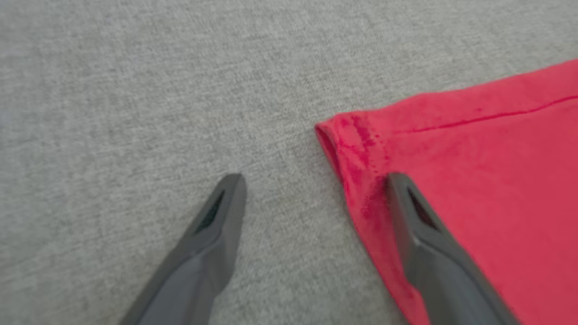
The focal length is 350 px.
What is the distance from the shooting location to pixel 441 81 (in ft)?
0.45

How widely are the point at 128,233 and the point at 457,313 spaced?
0.08 meters

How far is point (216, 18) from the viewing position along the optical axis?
129 mm

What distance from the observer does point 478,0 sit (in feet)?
0.56

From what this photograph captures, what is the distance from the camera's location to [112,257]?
0.09m

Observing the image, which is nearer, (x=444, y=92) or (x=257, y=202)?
(x=257, y=202)

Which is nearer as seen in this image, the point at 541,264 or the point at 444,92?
the point at 541,264

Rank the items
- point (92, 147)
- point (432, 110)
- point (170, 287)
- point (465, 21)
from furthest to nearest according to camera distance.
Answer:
point (465, 21) > point (432, 110) > point (92, 147) > point (170, 287)

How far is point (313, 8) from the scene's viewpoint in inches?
5.54

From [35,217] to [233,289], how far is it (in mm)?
50

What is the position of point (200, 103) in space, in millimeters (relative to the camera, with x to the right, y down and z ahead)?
(-27, -18, 111)

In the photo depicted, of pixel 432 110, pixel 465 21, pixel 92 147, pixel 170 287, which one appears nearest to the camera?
pixel 170 287

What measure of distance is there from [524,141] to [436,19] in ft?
0.22

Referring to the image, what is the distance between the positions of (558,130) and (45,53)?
0.18 meters

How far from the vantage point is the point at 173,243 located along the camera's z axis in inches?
3.59

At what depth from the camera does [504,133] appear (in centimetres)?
12.5

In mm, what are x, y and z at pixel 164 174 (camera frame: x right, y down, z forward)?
(-33, 3, 99)

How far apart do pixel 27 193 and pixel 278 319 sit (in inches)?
2.69

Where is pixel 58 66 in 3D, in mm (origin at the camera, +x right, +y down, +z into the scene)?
(-67, -28, 108)

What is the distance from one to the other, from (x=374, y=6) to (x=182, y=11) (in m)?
0.08

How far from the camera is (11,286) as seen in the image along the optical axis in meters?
0.08

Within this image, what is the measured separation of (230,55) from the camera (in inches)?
4.78

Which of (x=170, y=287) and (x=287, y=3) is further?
(x=287, y=3)
